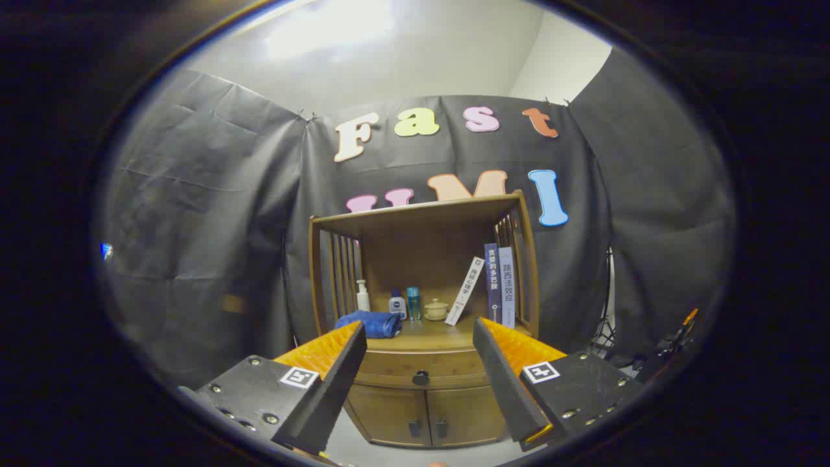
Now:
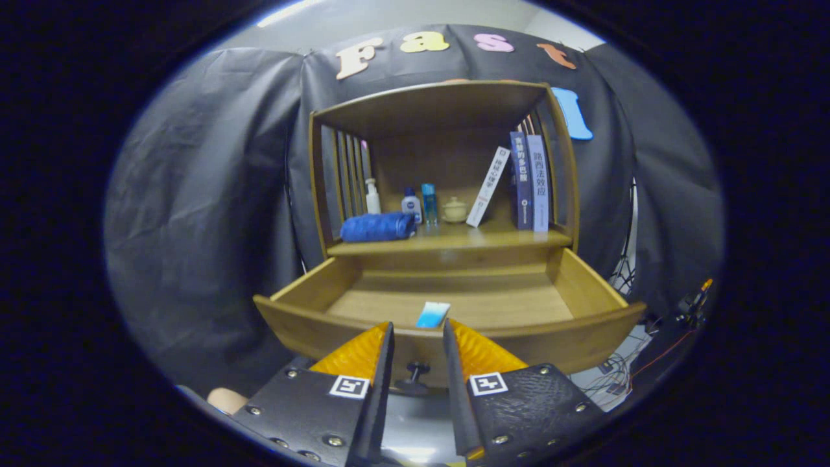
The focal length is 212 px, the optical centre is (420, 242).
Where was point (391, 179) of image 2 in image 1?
[380, 277]
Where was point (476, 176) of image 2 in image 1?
[455, 277]
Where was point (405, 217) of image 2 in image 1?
[391, 319]
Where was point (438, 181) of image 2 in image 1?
[421, 281]
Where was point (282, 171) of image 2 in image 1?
[279, 254]
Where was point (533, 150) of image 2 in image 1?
[503, 262]
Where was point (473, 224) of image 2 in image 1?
[451, 324]
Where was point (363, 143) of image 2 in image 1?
[355, 242]
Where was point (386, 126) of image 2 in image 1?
[377, 230]
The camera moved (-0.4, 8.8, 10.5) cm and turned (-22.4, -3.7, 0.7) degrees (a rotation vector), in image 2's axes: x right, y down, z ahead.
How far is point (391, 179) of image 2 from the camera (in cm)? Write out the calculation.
In image 1: (380, 277)
Lens distortion: too large to triangulate
Depth by eye ≈ 73.7 cm
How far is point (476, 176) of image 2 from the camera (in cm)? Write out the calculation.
In image 1: (455, 277)
Lens distortion: too large to triangulate
Depth by eye ≈ 67.3 cm
